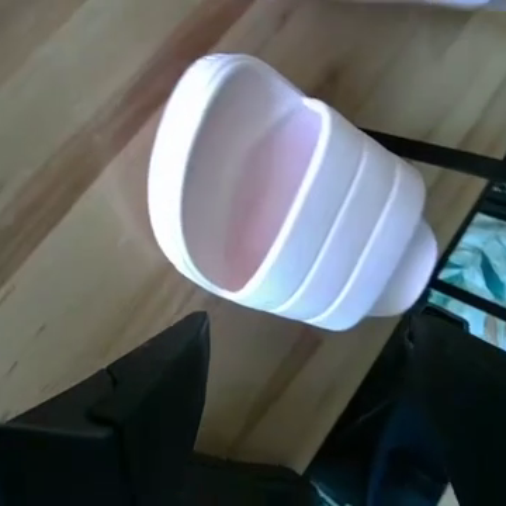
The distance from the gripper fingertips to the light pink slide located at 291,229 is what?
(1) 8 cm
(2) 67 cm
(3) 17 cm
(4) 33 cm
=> (1)
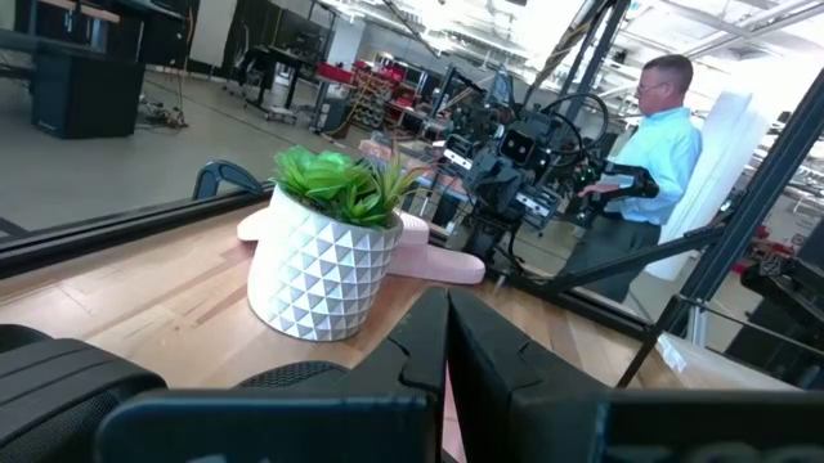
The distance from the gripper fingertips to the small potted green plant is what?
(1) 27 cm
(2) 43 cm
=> (1)
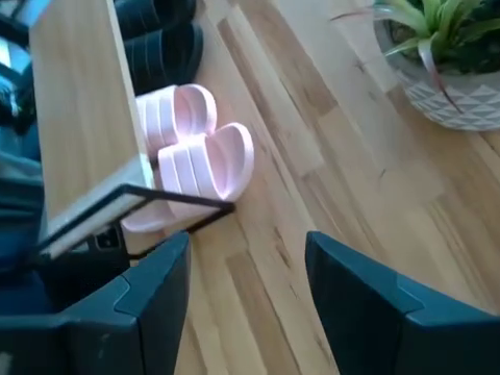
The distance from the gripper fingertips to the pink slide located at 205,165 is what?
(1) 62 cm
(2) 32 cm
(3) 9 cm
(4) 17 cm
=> (2)
